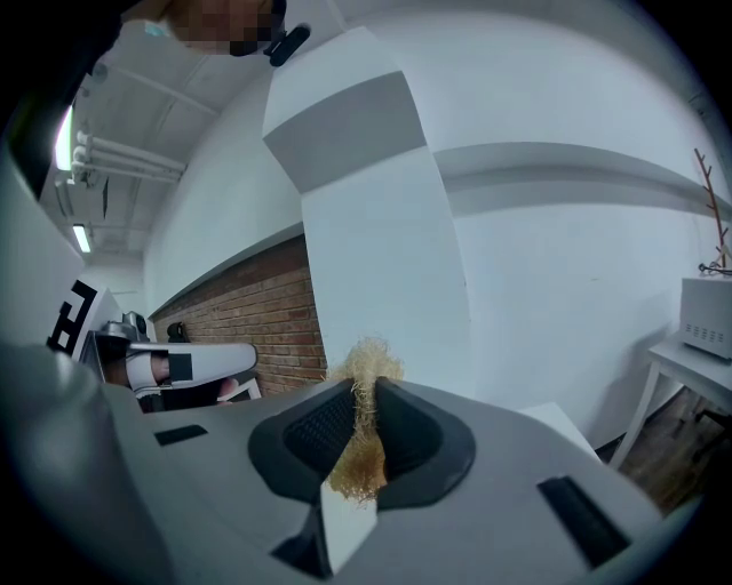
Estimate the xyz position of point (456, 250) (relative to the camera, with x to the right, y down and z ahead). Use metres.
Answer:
(0.197, -0.094, 0.349)

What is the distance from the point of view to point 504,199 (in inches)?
17.39

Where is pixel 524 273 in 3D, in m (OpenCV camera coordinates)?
(0.503, -0.063, 0.440)

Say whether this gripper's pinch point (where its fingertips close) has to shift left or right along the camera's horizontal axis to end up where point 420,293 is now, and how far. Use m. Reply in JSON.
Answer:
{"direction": "right", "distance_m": 0.128}

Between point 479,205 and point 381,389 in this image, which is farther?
point 479,205

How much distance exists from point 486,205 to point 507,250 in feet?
0.54

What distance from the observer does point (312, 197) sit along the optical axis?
47.0 centimetres

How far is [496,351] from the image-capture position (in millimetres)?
483

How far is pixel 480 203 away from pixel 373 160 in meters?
0.37

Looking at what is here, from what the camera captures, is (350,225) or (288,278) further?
(288,278)

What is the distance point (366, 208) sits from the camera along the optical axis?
1.366 feet

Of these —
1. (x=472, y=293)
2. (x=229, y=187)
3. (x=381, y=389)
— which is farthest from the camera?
(x=229, y=187)

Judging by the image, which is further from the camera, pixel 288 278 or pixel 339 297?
pixel 288 278

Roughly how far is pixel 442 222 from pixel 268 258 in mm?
794

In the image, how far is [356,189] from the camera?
16.62 inches

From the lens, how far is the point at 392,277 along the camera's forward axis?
0.41m

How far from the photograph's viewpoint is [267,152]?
1.990ft

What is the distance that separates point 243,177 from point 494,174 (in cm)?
109.5

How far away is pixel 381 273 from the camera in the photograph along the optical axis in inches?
16.38

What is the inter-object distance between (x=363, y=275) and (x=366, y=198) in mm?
203

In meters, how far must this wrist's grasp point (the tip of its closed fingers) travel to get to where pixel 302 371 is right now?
0.80

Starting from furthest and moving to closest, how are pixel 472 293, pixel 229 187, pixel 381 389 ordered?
pixel 229 187
pixel 472 293
pixel 381 389

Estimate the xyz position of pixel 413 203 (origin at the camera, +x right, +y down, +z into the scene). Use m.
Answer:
(0.109, -0.212, 0.375)

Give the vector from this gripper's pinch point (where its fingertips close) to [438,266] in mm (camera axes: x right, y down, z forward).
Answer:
(166, -112, 260)

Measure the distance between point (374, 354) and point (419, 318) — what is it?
30.1 centimetres

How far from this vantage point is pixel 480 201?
0.47m

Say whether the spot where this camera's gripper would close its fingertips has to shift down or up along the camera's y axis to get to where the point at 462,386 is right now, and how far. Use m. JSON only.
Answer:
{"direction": "down", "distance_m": 0.176}
